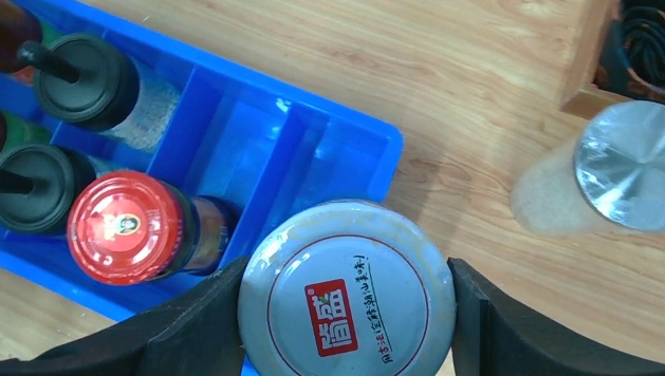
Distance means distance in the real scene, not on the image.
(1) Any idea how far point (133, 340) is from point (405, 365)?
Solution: The distance from point (133, 340) to point (405, 365) is 3 inches.
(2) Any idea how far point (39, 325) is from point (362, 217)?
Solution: The distance from point (39, 325) to point (362, 217) is 16 inches.
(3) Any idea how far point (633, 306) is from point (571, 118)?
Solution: The distance from point (633, 306) to point (571, 118) is 7 inches.
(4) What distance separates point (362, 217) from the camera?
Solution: From where the picture was taken, point (362, 217) is about 5 inches away.
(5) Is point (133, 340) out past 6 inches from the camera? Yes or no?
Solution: no
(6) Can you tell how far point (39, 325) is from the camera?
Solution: Looking through the camera, point (39, 325) is about 16 inches away.
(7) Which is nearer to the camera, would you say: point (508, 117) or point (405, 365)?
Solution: Of point (508, 117) and point (405, 365), nearest the camera position is point (405, 365).
